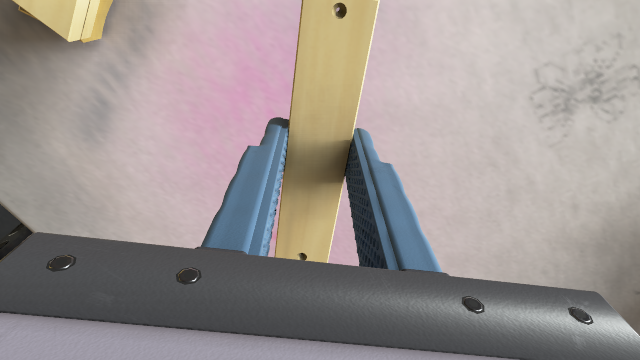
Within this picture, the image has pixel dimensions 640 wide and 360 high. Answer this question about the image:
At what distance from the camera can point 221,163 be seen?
297 mm

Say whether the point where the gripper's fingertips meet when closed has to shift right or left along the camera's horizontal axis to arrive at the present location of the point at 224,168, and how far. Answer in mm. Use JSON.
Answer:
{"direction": "left", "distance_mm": 78}

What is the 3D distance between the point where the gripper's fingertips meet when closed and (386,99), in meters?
0.095

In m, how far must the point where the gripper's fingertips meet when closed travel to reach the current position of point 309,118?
0.027

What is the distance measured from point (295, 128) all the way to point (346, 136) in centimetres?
2.7

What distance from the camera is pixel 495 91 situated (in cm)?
27.4

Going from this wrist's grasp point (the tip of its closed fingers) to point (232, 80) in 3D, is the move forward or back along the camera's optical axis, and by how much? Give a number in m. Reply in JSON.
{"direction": "forward", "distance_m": 0.058}

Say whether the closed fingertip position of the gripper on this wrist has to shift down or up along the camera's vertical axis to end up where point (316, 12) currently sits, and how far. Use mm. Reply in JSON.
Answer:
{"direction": "up", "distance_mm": 53}

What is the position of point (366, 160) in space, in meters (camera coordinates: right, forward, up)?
(0.021, 0.163, 0.009)

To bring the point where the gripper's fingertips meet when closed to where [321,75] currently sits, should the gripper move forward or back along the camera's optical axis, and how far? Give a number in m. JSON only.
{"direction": "back", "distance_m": 0.035}

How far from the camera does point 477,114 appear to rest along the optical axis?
0.927ft

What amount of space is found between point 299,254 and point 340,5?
144 mm

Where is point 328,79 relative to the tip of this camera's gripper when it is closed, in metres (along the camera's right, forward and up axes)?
(0.006, -0.034, 0.027)

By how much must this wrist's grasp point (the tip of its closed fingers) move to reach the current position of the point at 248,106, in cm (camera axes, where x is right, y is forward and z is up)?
(-5.3, 6.7, 3.5)

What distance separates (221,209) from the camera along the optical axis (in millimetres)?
112

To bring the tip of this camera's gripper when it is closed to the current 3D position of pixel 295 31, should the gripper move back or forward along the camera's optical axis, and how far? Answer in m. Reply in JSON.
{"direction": "forward", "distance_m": 0.043}

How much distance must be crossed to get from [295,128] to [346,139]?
0.089ft

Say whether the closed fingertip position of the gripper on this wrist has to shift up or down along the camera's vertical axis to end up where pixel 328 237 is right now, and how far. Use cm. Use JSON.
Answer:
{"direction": "down", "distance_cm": 5.6}

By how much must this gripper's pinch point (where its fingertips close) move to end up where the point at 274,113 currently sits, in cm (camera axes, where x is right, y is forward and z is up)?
(-3.4, 7.1, 3.0)

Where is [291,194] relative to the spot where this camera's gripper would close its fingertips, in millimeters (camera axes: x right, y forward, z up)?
(-15, -4, -30)
